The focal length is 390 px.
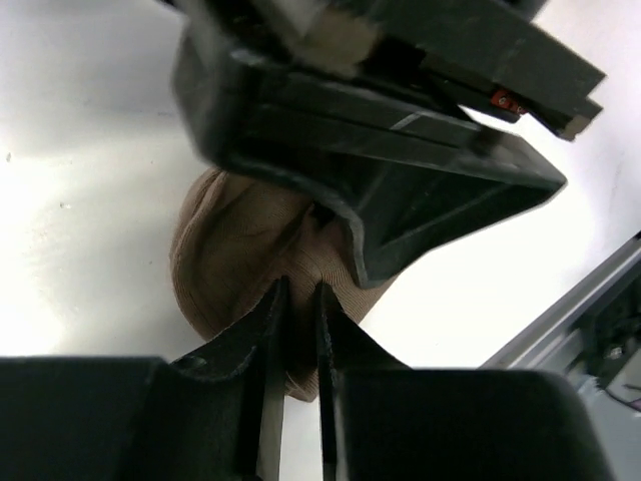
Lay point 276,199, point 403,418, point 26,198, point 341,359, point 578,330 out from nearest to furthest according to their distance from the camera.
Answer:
point 403,418
point 341,359
point 26,198
point 276,199
point 578,330

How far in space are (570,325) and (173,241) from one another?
317mm

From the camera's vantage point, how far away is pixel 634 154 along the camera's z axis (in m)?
0.382

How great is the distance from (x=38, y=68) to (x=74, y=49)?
0.044ft

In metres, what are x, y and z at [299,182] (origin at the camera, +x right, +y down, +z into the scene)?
(-0.003, -0.011, 0.069)

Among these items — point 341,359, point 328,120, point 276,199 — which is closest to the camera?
point 328,120

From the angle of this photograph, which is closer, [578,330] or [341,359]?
[341,359]

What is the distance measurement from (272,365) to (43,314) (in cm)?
8.7

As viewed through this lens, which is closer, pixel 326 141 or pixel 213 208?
pixel 326 141

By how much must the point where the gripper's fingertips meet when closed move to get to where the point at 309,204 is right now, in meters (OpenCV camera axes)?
(0.002, -0.034, 0.021)

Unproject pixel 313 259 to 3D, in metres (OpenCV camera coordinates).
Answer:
(-0.002, 0.006, 0.147)

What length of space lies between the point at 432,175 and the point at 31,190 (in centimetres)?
12.6

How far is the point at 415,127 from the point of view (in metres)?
0.067

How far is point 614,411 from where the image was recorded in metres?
0.363

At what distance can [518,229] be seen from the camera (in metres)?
0.276

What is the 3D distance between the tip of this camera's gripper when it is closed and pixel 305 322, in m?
0.014

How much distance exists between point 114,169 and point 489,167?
123 mm

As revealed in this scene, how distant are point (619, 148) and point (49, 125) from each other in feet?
1.450

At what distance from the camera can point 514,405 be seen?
32mm

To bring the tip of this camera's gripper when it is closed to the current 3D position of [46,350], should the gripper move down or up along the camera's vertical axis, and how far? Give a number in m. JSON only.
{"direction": "down", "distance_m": 0.018}

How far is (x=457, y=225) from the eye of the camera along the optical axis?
12.9 cm

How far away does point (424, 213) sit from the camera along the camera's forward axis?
0.117m

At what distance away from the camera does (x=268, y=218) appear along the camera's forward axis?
157 millimetres

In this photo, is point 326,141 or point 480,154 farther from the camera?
point 480,154

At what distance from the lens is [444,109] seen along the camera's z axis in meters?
0.071

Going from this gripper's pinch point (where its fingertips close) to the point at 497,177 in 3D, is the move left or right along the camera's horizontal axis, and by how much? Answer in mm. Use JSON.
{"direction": "right", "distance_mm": 48}

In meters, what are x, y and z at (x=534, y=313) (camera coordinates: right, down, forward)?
(0.160, 0.052, 0.290)
